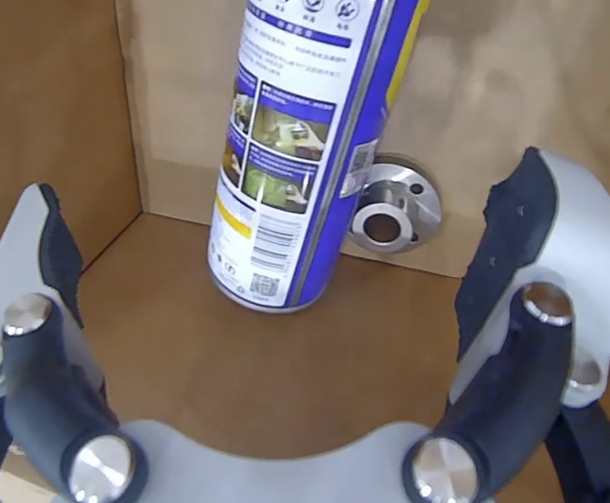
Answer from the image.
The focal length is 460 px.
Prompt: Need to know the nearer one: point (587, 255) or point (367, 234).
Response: point (587, 255)

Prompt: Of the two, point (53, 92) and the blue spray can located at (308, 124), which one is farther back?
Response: point (53, 92)

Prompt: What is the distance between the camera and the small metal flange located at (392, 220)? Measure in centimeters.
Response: 23

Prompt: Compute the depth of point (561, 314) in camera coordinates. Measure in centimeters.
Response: 7

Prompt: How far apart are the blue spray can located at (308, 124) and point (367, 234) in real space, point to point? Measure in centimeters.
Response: 9

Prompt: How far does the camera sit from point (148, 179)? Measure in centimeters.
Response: 27

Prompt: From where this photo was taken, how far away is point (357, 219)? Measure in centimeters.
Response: 22

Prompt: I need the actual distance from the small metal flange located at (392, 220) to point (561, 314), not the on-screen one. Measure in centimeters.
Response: 16

